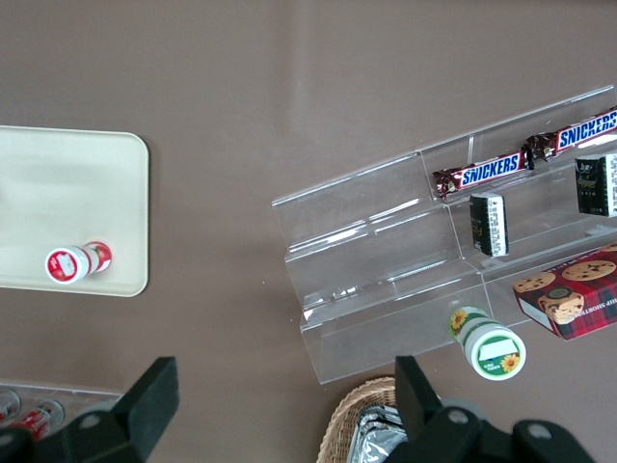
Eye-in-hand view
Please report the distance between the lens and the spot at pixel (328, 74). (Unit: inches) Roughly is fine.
About 22 inches.

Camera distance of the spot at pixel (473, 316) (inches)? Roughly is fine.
It's about 15 inches away.

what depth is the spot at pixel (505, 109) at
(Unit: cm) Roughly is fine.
Roughly 56 centimetres from the viewpoint.

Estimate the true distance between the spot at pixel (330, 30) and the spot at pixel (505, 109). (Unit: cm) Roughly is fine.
28 centimetres or so.

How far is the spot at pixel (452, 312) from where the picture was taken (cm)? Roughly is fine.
Depth: 43 centimetres.

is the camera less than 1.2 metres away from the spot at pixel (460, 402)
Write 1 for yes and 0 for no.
1

